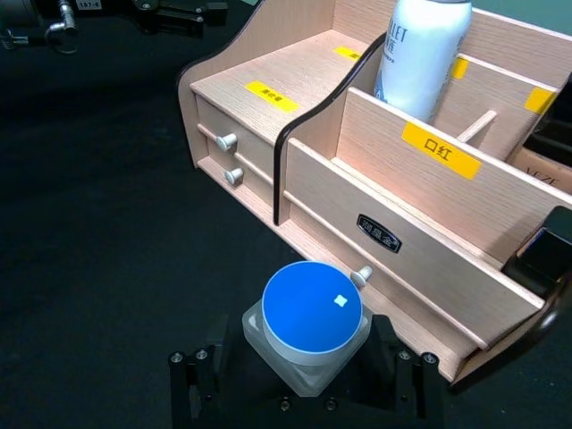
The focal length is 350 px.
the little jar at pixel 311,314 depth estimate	7 inches.
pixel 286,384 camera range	8 inches.
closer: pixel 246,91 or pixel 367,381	Pixel 367,381.
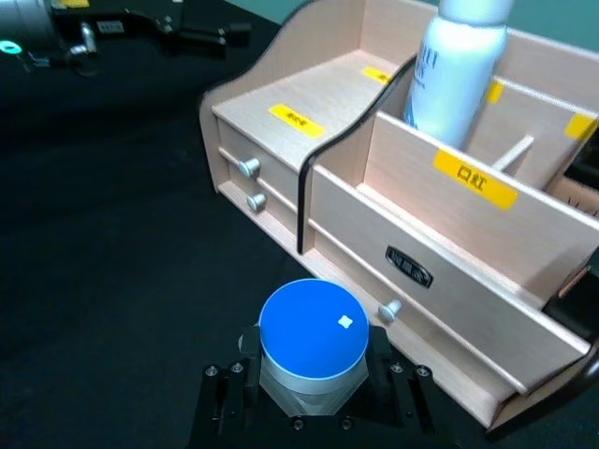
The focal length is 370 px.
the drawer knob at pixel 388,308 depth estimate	9 inches.
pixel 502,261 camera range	9 inches.
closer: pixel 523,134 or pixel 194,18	Pixel 523,134.
